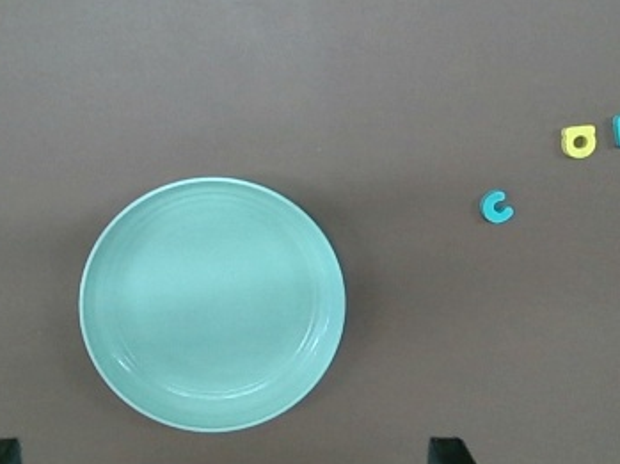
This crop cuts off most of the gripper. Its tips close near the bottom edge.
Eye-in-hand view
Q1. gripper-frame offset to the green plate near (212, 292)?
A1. Left by 3.5cm, down by 4.7cm, forward by 36.7cm

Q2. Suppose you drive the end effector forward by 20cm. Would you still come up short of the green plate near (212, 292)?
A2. Yes

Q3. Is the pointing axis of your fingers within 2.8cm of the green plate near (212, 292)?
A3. No

